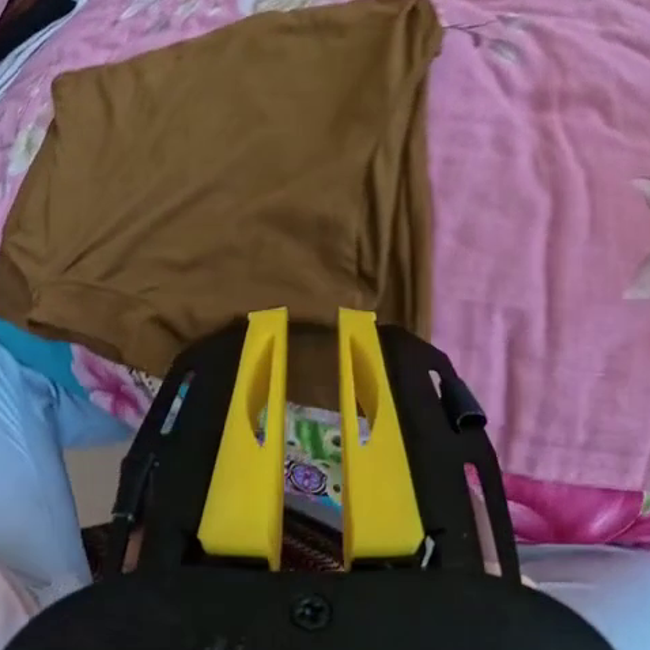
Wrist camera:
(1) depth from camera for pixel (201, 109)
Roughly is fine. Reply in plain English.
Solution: About 243 millimetres.
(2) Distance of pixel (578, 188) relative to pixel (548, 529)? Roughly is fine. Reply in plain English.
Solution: Straight line: 187 millimetres.
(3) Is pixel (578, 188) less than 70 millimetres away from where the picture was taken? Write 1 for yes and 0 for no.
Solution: 0
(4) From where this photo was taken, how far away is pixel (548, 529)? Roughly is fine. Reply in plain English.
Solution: Around 176 millimetres.
